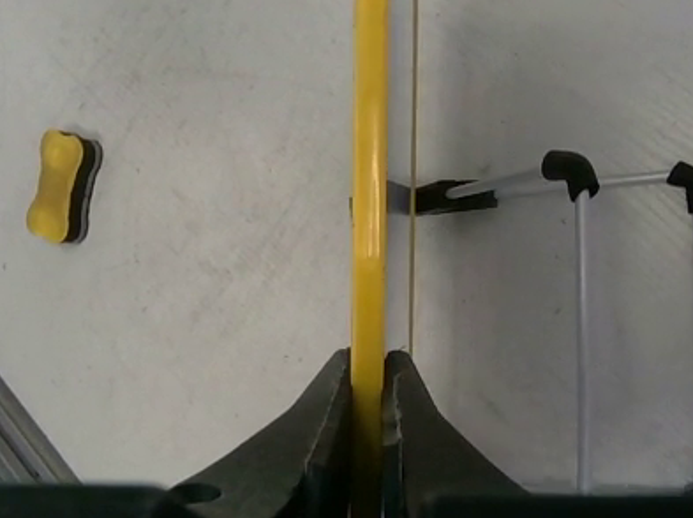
[request] What distance separates the yellow eraser block from the camera?
[reply] Close to 445 mm.
[request] the yellow eraser block how wide
[reply] About 33 mm.
[request] what length is the yellow eraser block
[reply] Approximately 72 mm.
